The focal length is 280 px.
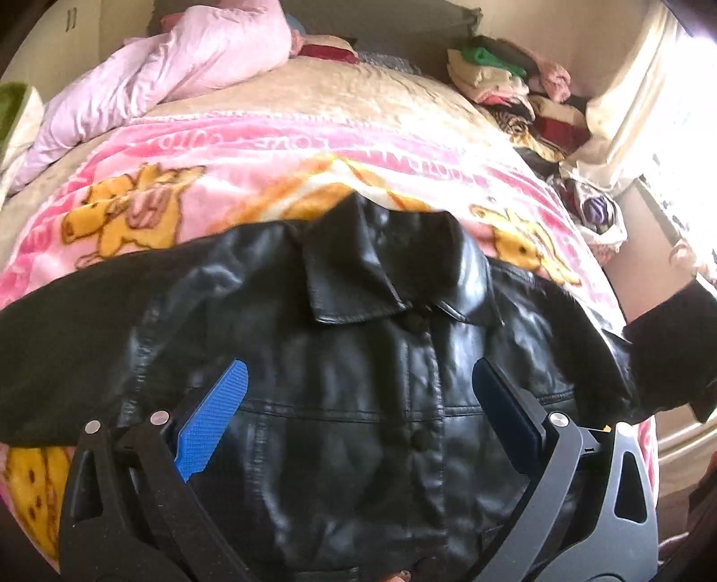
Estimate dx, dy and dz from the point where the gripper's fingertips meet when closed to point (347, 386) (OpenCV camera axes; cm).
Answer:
(-0.6, 3.1, 5.4)

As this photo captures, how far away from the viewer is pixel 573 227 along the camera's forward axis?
0.449 meters

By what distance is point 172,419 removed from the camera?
0.064 m

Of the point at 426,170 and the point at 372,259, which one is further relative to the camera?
the point at 426,170

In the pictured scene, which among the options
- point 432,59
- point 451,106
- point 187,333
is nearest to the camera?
point 187,333

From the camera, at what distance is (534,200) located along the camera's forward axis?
45.2 centimetres

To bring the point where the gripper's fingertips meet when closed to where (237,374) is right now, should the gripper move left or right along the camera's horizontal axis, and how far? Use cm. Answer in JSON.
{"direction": "left", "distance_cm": 4.7}

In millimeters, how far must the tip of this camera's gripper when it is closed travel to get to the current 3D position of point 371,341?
77

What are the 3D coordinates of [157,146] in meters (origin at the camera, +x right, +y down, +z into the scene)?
(-0.309, -0.224, 0.305)

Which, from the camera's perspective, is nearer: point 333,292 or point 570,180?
point 333,292

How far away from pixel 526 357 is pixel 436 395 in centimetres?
10.7

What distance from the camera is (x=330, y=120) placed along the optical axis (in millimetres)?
459

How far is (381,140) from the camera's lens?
0.437 m

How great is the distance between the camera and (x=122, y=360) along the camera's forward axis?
0.132 metres

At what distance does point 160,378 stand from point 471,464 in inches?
9.00

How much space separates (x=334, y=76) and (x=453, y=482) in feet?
3.470

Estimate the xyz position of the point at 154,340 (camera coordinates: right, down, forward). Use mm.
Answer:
(-140, 35, 153)

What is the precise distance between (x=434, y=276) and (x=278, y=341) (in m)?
0.149

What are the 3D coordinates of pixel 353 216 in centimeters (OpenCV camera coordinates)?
(-0.3, -6.7, 24.8)

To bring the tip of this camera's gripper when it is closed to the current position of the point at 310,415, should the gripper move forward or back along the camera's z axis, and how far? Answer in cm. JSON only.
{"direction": "forward", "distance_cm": 3.6}

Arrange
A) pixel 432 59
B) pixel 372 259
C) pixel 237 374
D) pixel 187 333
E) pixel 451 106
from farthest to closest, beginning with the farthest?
pixel 432 59 > pixel 451 106 > pixel 372 259 > pixel 187 333 > pixel 237 374

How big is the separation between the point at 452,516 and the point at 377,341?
147mm

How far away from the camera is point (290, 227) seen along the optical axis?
0.799 feet

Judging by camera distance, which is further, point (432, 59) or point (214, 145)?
point (432, 59)

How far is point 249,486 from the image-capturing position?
0.428ft

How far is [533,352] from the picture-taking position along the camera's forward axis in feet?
0.744

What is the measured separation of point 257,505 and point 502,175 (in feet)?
2.054
